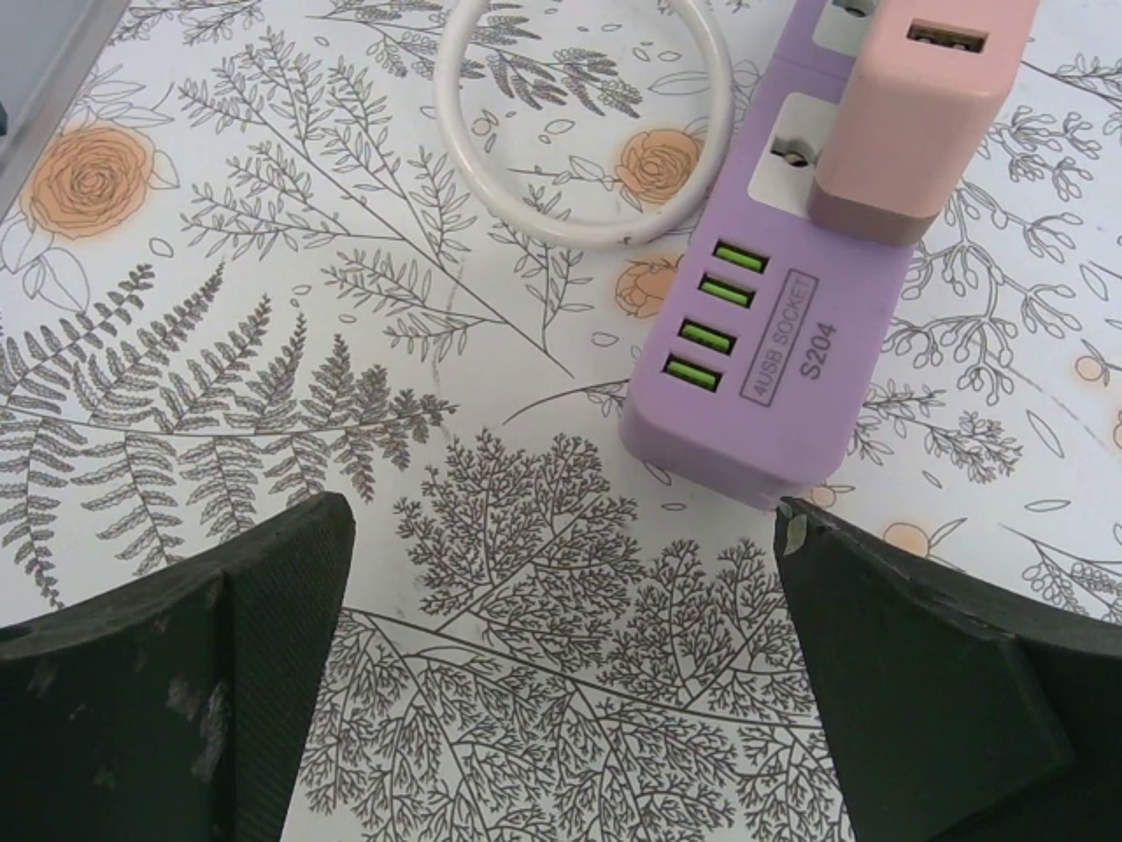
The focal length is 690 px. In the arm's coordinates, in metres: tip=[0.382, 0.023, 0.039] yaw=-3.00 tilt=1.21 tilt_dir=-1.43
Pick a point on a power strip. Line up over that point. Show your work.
Power strip: pixel (754, 372)
Where the gripper would land: (562, 531)
Offset right in the picture ≈ 0.043 m
Offset up in the picture ≈ 0.028 m
Picture right, in the arm's axes = (cos(yaw), sin(yaw)) = (cos(-3.00), sin(-3.00)) = (-0.990, -0.141)
Picture up, in the arm's axes = (-sin(yaw), cos(yaw)) = (0.141, -0.990)
Move = offset right × picture right + offset up × picture up = 0.043 × (-0.990, -0.141) + 0.028 × (0.141, -0.990) = (-0.039, -0.034) m
New position = tip + move = (0.382, 0.023) + (-0.039, -0.034) = (0.343, -0.011) m
Distance to move = √((-0.039)² + (-0.034)²) = 0.052 m
Lined up before moving (within 0.02 m)? 0.052 ≥ 0.02, so no
